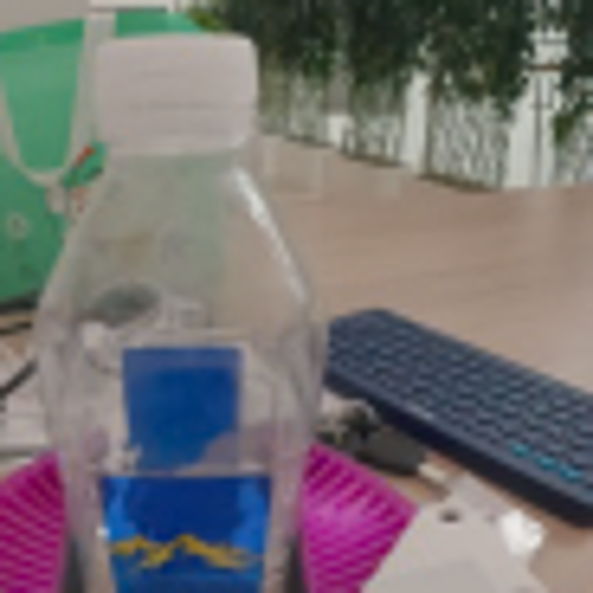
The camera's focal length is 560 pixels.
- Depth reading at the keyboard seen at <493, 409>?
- 13.2 inches
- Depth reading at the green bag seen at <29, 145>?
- 16.9 inches
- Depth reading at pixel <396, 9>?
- 116.4 inches
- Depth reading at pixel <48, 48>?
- 15.9 inches
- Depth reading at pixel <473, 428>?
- 12.5 inches
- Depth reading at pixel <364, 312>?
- 18.8 inches
